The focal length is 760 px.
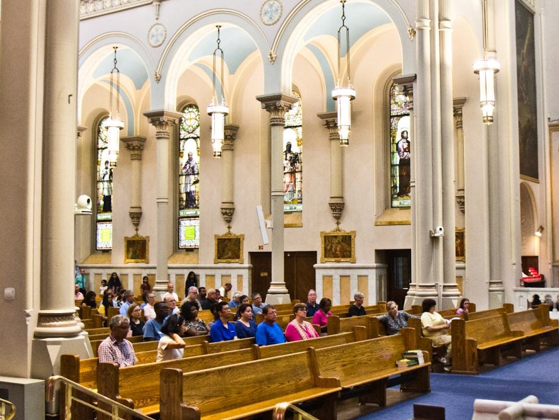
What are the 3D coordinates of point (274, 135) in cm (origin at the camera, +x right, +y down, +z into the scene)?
(-12, -177, 1814)

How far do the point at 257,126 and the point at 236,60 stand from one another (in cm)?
217

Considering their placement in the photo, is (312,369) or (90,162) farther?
(90,162)

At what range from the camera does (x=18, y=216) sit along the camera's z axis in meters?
7.30

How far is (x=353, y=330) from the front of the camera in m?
10.5

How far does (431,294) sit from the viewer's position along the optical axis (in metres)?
14.6

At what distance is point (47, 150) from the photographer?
7.40 metres

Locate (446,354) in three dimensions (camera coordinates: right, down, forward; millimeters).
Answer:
(2493, 2159, 11318)

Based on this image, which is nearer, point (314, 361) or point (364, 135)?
point (314, 361)

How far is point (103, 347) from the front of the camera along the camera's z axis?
7.51m

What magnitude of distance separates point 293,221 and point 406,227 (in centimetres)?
382

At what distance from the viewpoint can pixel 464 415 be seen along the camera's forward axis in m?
7.99

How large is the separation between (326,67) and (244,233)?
18.1ft

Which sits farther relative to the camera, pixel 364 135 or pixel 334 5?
pixel 364 135

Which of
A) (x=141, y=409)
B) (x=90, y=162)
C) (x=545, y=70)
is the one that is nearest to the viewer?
(x=141, y=409)

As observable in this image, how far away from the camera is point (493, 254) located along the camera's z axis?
1689cm

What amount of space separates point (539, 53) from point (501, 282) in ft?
23.8

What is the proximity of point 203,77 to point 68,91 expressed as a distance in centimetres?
1731

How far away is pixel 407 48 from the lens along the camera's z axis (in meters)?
15.7

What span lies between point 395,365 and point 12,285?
14.8 feet

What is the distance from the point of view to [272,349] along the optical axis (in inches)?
332

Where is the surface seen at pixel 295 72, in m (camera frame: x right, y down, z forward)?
(0.47, -4.08, 22.76)

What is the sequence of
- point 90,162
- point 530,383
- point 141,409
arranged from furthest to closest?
1. point 90,162
2. point 530,383
3. point 141,409
